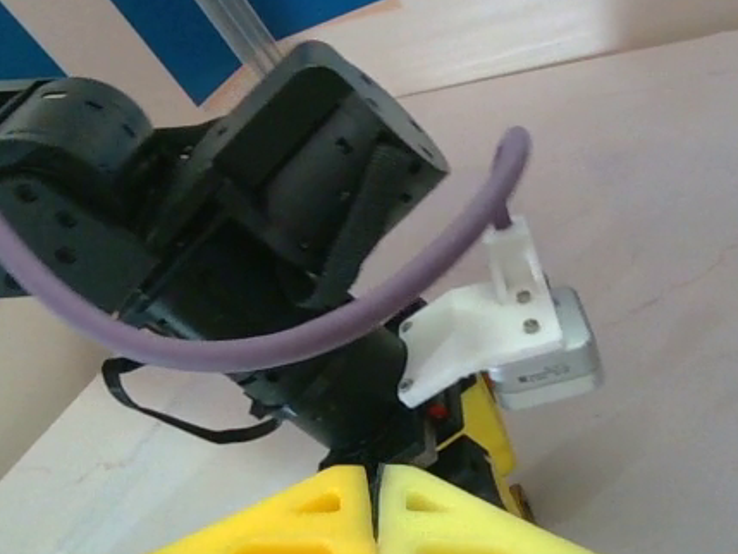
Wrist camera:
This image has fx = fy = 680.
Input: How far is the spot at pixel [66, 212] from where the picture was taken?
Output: 20.9 cm
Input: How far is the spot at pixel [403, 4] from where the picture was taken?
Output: 76.4 cm
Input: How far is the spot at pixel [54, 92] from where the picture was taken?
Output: 23.8 cm
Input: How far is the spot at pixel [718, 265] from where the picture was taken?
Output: 39.4 cm
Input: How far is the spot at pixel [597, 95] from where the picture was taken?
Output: 60.8 cm
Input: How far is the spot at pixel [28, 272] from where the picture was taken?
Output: 18.9 cm
